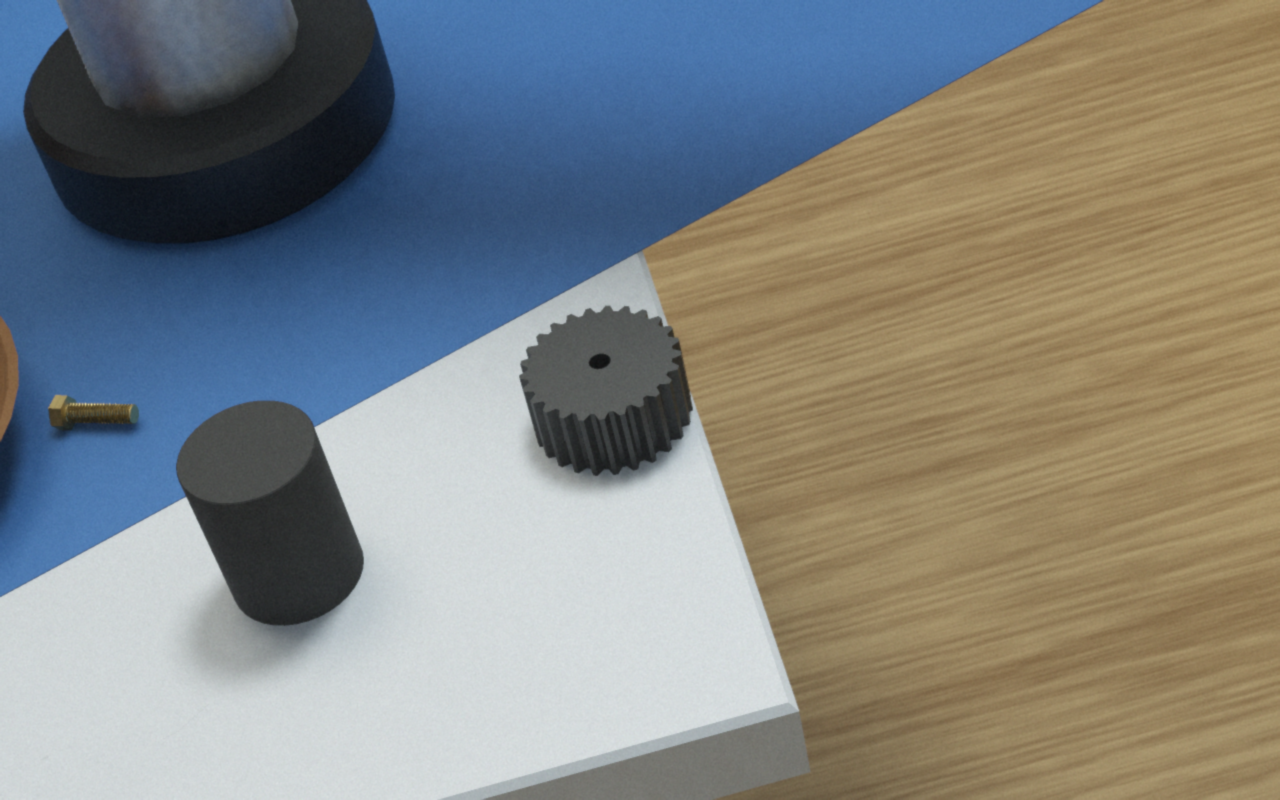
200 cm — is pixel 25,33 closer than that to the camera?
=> yes
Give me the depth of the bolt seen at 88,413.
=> 61.7 cm
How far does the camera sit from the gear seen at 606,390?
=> 56.7 cm
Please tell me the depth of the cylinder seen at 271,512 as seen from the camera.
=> 52.6 cm
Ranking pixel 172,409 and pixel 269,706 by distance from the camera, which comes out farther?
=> pixel 172,409
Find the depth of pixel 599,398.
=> 56.5 cm
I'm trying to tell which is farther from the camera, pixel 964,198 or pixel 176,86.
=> pixel 964,198
